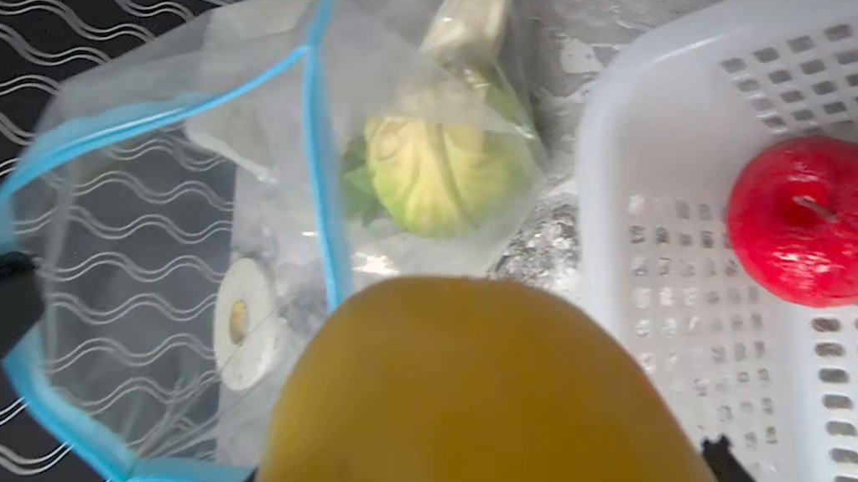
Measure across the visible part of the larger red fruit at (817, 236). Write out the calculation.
Actual size ≈ 5.6 cm
Opposite edges: (810, 306), (829, 139)
Apparent size = √((829 - 810)² + (306 - 139)²) = 168 px
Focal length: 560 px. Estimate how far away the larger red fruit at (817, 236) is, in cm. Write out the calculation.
Depth = focal length × actual size / apparent size = 560 × 5.6 / 168 = 18.7 cm
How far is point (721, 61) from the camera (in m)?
0.189
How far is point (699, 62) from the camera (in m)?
0.190
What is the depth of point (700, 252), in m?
0.222
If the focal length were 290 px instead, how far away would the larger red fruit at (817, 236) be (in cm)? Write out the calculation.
Depth = focal length × actual size / apparent size = 290 × 5.6 / 168 = 9.7 cm
